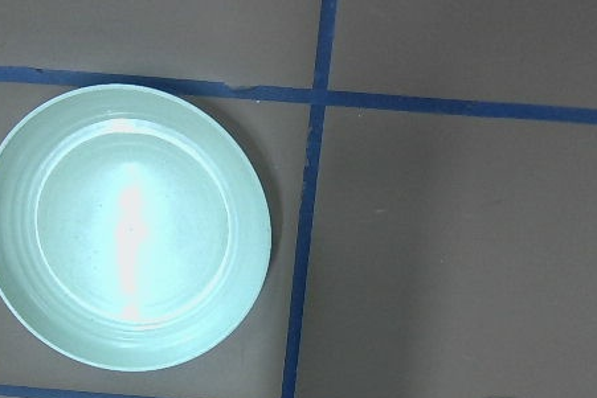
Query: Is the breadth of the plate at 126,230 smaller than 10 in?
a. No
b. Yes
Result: b
